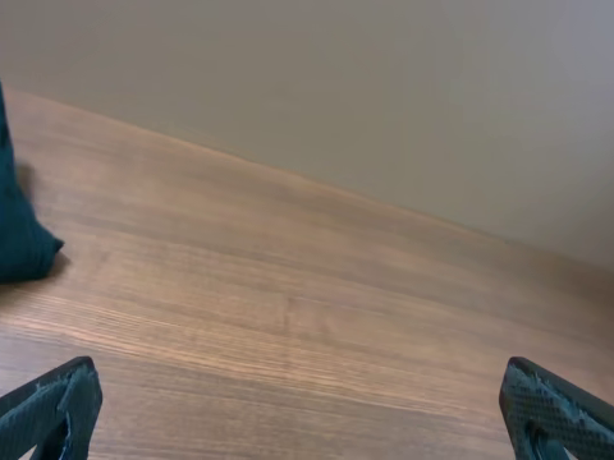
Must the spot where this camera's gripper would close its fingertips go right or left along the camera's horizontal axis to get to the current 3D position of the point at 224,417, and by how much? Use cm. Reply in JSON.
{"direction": "left", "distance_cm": 5.2}

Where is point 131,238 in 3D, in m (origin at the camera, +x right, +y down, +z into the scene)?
(-0.162, 0.008, 0.381)

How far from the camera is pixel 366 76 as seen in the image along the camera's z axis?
55.1cm

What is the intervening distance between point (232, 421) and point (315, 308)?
0.14 m

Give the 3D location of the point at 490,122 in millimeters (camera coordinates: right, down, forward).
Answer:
(265, -156, 599)

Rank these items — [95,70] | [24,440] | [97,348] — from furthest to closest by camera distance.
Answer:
[95,70] > [97,348] > [24,440]

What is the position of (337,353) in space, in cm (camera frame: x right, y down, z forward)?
(2.6, 10.6, 35.6)

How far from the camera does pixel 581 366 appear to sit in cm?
47.9

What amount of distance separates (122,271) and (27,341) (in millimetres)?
91

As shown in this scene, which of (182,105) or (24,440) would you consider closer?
(24,440)

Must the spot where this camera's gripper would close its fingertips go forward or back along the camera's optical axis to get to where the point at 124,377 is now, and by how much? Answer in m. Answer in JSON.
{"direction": "forward", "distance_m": 0.173}

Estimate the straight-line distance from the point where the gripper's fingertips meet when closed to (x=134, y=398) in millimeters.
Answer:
209

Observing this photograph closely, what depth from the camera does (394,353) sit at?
38.2 centimetres

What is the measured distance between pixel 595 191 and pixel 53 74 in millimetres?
825

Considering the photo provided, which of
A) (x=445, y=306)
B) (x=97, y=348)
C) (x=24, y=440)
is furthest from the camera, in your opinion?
(x=445, y=306)

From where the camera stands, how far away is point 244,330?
34.0 cm

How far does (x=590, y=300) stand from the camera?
64.3 centimetres

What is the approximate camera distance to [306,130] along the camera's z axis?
58.9 centimetres

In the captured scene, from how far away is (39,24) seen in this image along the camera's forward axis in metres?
0.49

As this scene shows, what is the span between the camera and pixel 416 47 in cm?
53.5

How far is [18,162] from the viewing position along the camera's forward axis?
0.41 metres

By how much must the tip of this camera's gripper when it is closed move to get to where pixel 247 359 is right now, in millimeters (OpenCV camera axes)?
(-44, 65, 221)

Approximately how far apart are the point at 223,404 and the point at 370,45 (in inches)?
17.92

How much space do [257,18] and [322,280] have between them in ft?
1.07

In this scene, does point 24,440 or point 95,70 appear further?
point 95,70

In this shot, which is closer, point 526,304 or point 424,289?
point 424,289

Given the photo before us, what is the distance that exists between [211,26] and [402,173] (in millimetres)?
335
